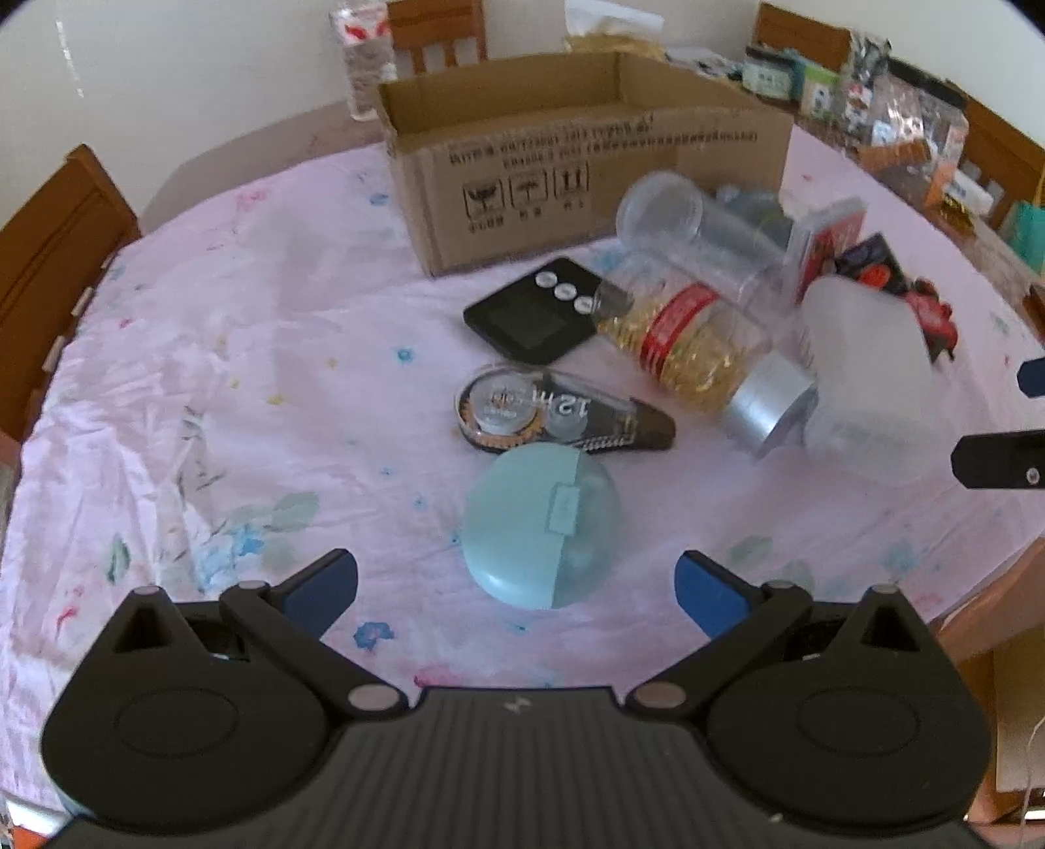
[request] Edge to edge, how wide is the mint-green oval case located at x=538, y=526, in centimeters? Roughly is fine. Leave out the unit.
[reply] 5
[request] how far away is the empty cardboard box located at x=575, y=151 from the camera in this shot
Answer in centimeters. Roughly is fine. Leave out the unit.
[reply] 21
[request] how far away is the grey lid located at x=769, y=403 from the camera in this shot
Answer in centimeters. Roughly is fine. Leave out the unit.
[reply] 15
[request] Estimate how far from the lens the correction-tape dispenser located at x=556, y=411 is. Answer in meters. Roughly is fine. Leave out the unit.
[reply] 0.19
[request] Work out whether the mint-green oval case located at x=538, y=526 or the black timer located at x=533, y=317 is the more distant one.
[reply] black timer
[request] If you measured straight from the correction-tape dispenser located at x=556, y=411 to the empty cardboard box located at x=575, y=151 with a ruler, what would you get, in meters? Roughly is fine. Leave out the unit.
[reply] 0.14
